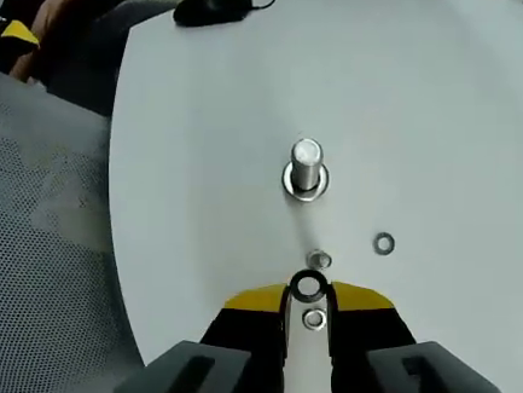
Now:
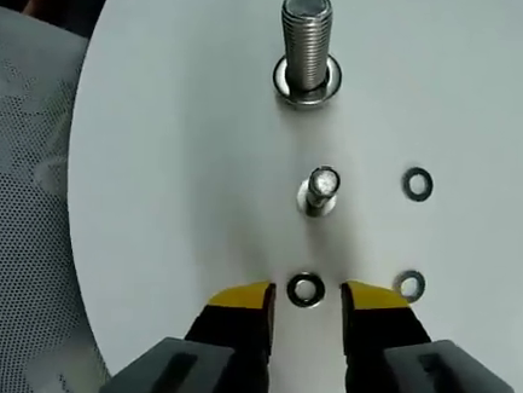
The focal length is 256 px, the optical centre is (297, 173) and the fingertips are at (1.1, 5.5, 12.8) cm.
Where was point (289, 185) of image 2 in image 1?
[294, 256]
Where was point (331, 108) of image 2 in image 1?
[322, 202]
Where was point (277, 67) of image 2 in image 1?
[282, 171]
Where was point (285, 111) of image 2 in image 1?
[289, 202]
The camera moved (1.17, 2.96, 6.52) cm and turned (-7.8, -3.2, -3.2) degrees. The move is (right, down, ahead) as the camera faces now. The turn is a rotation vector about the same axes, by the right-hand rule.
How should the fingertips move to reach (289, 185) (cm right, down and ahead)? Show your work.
Same point in image 1: (294, 256)
Lens distortion: too large to triangulate
Depth by eye ≈ 13.5 cm
Right of the camera = (x − centre x) × depth ÷ focal length = (289 − 297) × 13.5 ÷ 256 = -0.4 cm
Down from the camera = (y − centre y) × depth ÷ focal length = (185 − 173) × 13.5 ÷ 256 = 0.6 cm
Offset = (right, down, depth) − fingertips = (-0.4, 0.6, 13.5) − (1.1, 5.5, 12.8) = (-1.5, -4.9, 0.7) cm
Is that point where the fingertips would close? no
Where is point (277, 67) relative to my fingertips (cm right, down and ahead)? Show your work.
Same point in image 1: (282, 171)
Lens distortion: too large to triangulate
Depth by eye ≈ 13.4 cm
Right of the camera ≈ -1.2 cm
Down from the camera ≈ -5.9 cm
Offset = (right, down, depth) − fingertips = (-1.2, -5.9, 13.4) − (1.1, 5.5, 12.8) = (-2.3, -11.4, 0.6) cm
Is that point where the fingertips would close? no
